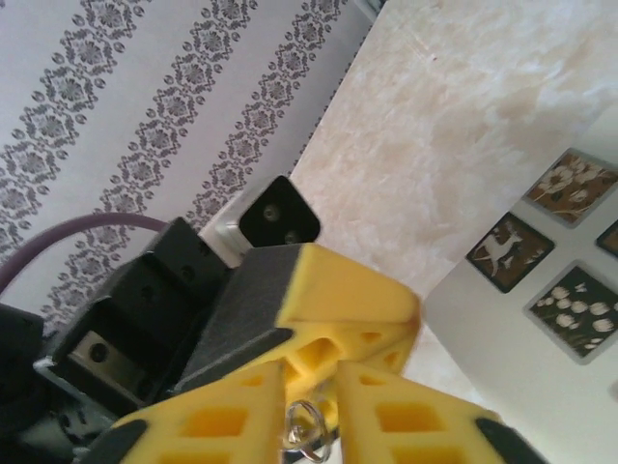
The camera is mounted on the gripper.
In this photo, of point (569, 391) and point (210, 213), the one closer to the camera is point (569, 391).
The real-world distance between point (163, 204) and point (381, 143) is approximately thirty-eight centimetres.
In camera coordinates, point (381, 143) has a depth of fifty centimetres.
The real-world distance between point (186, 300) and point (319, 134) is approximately fifty-four centimetres.
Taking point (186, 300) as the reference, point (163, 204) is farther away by fifty centimetres.
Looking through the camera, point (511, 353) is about twenty centimetres away.
